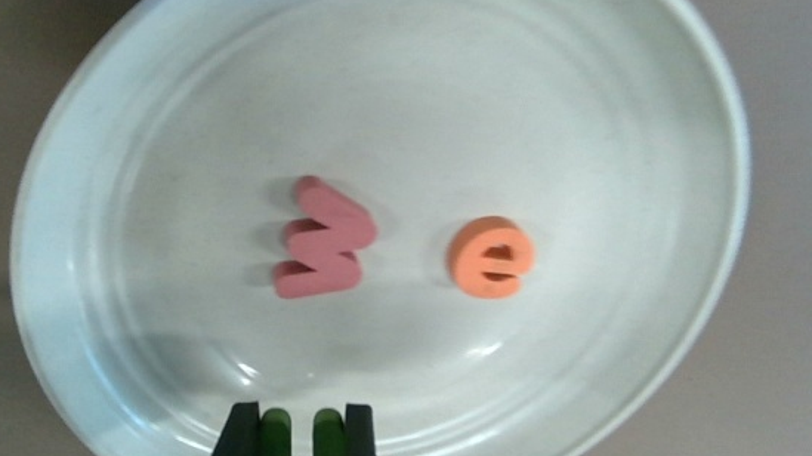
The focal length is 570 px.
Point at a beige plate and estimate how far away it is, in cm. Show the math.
Location: (163, 95)
Endpoints: (21, 181), (747, 206)
Apparent size = sqrt((747 - 21)**2 + (206 - 181)**2) = 726 px
Real size ~ 19.0 cm
Distance from the camera = focal length * real size / apparent size = 570 * 19.0 / 726 = 14.9 cm
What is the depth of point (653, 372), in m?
0.191
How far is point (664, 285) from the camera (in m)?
0.183
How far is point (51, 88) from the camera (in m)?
0.143
